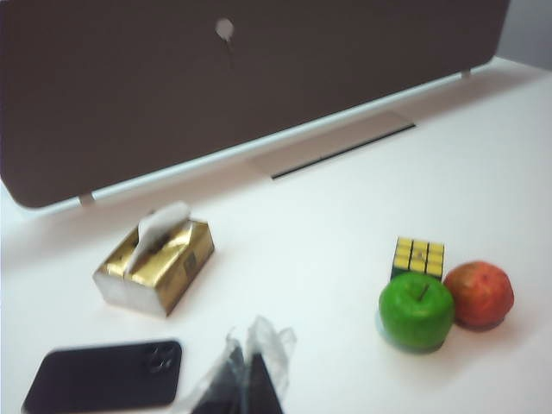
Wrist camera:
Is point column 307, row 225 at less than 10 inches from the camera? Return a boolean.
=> False
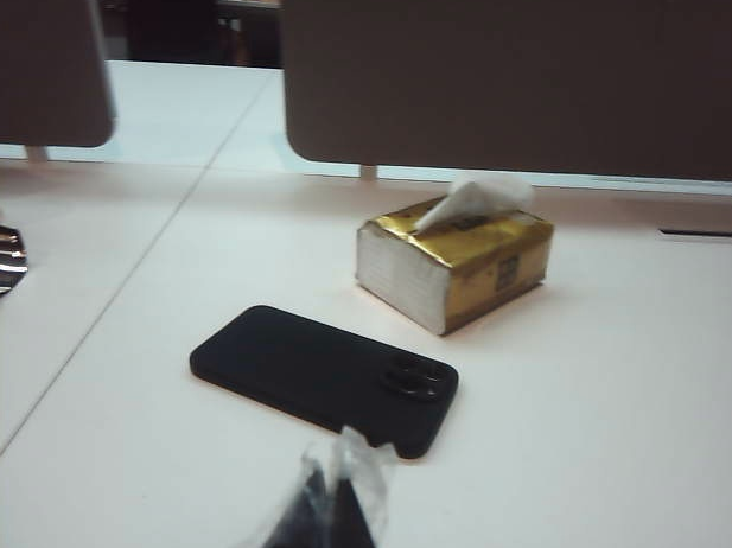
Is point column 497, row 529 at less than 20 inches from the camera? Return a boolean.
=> True
